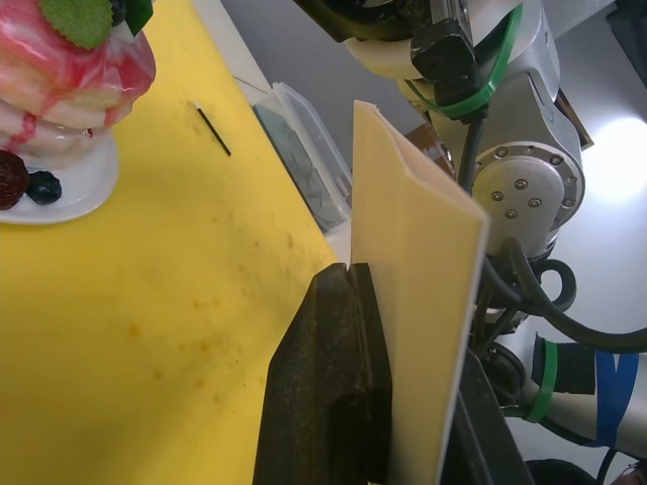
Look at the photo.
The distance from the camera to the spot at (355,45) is 14 centimeters.
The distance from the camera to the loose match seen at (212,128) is 35 centimeters.
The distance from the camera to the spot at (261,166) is 41 centimeters.
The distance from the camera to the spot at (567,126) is 19 centimeters.
